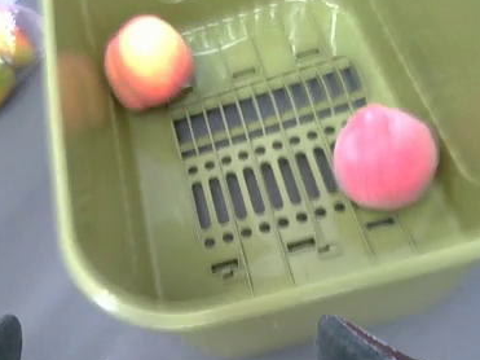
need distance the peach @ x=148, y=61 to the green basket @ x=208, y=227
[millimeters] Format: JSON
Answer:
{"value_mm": 158}
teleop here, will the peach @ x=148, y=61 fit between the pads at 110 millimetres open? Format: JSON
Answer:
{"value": true}
